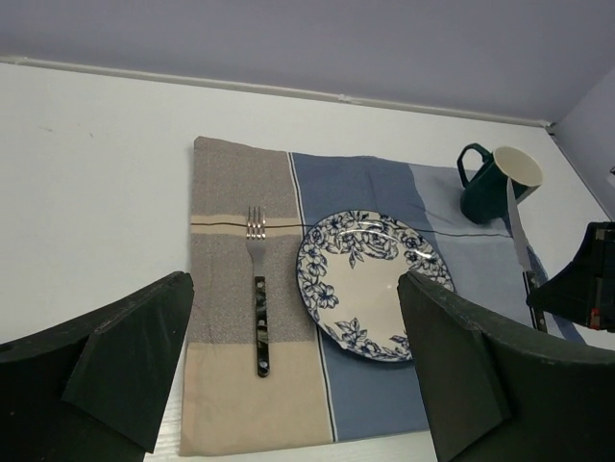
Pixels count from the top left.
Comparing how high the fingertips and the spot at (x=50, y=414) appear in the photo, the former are higher.
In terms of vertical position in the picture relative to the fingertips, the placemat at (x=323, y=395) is further down.
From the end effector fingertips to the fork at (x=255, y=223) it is 14 inches.
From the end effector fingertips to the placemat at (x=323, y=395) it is 12 inches.
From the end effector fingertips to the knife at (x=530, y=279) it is 15 inches.
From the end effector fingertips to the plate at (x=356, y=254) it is 14 inches.
